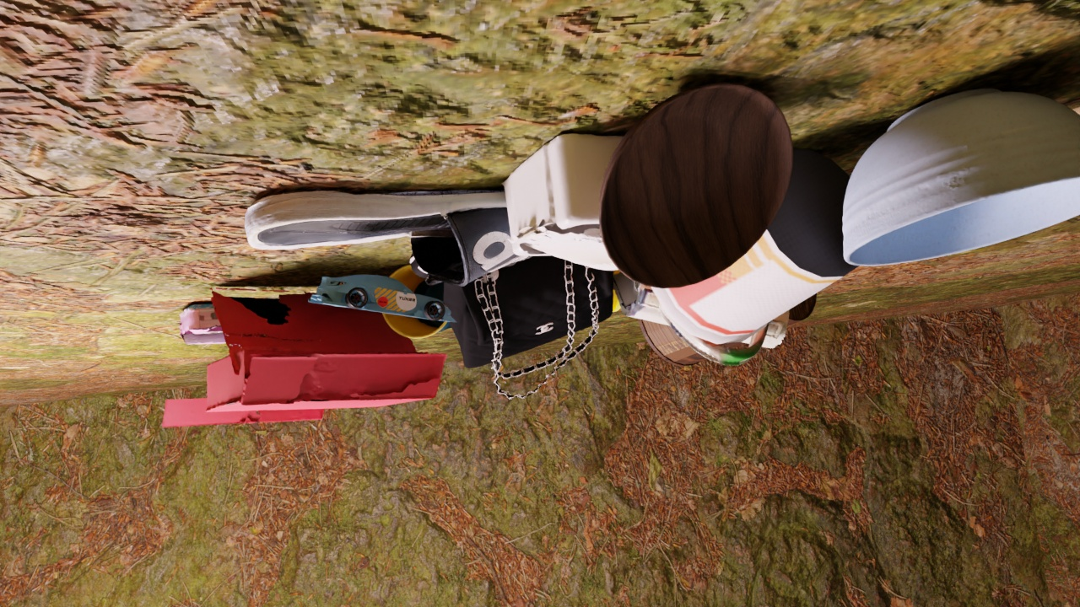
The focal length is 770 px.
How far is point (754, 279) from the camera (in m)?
0.51
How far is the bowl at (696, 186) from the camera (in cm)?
42.9
